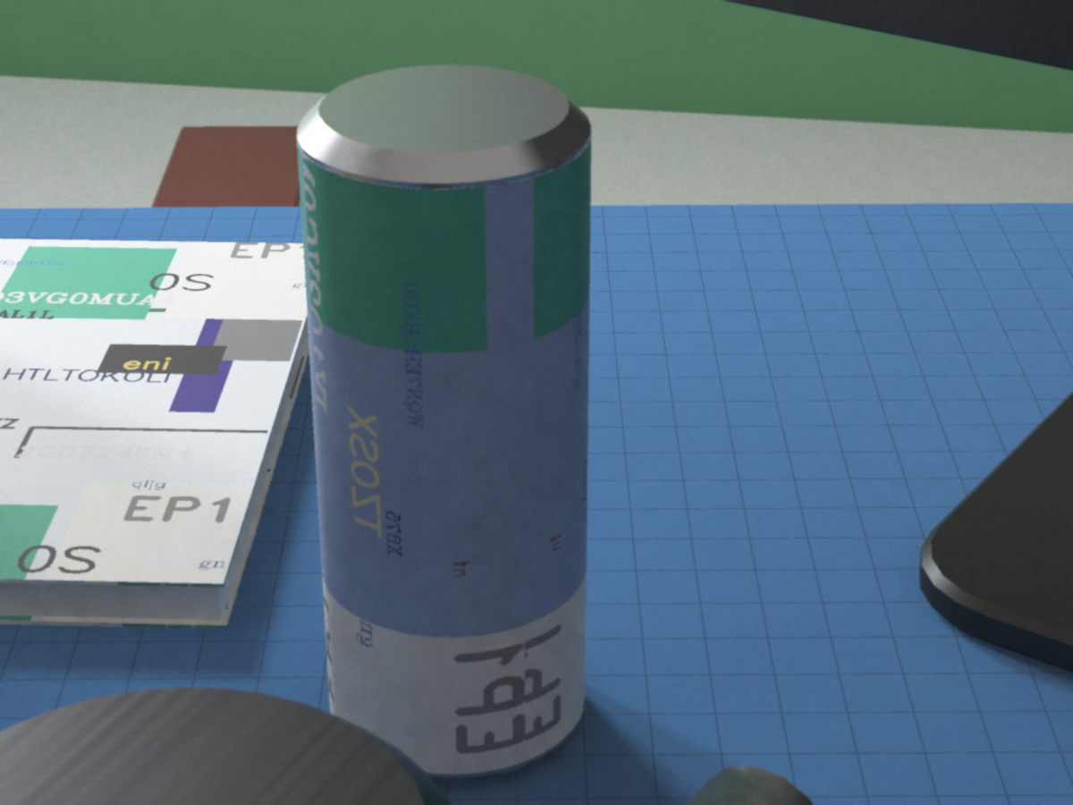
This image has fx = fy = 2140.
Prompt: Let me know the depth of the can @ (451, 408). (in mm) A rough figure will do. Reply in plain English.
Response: The z-distance from the camera to the can @ (451, 408) is 383 mm.

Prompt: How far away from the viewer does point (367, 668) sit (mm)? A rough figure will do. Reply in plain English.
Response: Looking through the camera, point (367, 668) is about 417 mm away.

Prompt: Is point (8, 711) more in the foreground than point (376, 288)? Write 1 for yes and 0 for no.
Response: 0

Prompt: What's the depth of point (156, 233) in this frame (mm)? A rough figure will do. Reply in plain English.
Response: The depth of point (156, 233) is 668 mm.

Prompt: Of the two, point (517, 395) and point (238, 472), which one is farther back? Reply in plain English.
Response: Ranking point (517, 395) and point (238, 472) by depth, the farther comes out as point (238, 472).

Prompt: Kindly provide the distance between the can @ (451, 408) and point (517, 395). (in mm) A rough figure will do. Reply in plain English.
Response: Between the can @ (451, 408) and point (517, 395), the distance is 12 mm.

